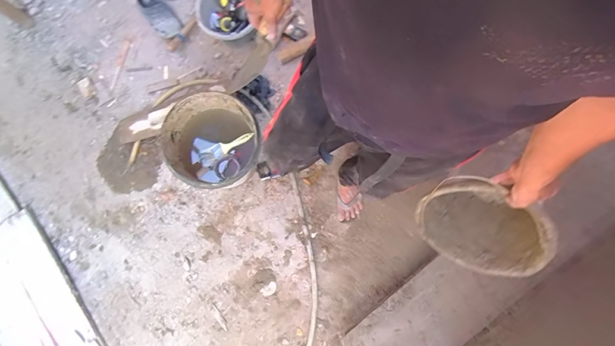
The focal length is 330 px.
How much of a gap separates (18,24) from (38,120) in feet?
1.572

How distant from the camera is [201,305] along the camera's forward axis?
127.2cm

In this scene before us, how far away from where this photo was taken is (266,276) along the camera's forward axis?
1300 millimetres

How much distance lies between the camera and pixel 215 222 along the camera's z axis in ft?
4.339

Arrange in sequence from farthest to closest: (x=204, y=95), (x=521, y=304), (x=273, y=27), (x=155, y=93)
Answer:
1. (x=155, y=93)
2. (x=521, y=304)
3. (x=204, y=95)
4. (x=273, y=27)

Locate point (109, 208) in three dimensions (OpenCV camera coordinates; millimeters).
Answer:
(-814, 146, 1329)

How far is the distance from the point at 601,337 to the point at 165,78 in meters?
1.722

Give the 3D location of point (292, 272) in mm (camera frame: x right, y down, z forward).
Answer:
(-60, 391, 1303)

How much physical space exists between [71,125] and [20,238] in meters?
0.497

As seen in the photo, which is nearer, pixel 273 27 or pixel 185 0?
pixel 273 27

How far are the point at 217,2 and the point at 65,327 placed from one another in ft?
4.482

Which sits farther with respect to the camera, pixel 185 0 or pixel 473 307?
pixel 185 0

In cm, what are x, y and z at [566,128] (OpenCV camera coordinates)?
(32.5, -5.6, 43.8)

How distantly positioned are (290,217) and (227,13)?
86.0 centimetres

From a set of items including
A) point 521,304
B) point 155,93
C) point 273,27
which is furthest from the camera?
point 155,93

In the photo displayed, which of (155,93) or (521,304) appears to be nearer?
(521,304)

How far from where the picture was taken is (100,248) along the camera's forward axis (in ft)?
4.249

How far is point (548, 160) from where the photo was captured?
50.7 cm

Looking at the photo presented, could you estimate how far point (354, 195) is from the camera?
1.298m

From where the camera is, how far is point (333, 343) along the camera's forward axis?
49.39 inches

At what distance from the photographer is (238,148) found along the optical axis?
1125 millimetres

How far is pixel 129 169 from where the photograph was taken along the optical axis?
134.4 cm

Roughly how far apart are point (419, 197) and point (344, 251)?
1.175ft
